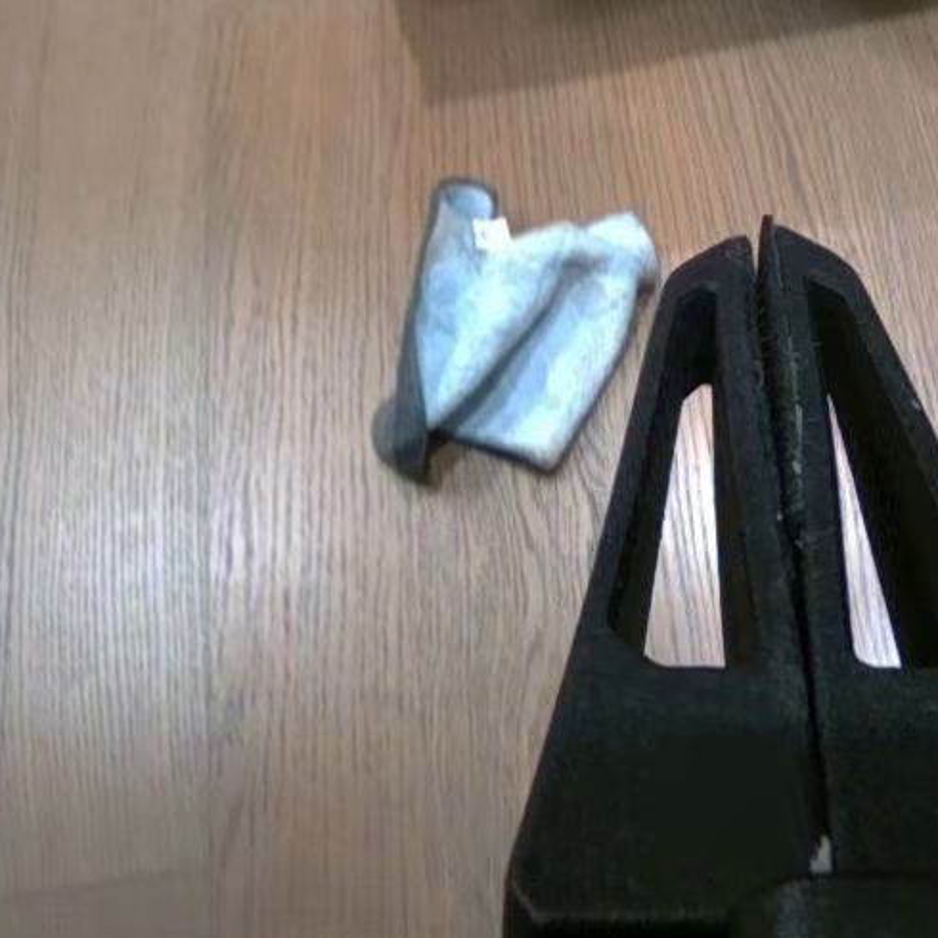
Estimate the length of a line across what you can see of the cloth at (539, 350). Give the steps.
Actual span ~ 12.6 cm
Endpoints: (407, 315), (611, 370)
Span in pixels = sqrt((611 - 407)**2 + (370 - 315)**2) = 211 px
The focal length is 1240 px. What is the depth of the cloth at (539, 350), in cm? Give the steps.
Distance = focal length * actual span / span in pixels = 1240 * 12.6 / 211 = 74.0 cm
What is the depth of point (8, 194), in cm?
87.8
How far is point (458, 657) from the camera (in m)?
0.704
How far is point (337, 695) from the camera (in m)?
0.702
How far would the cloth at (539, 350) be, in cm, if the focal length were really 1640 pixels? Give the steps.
Distance = focal length * actual span / span in pixels = 1640 * 12.6 / 211 = 97.9 cm
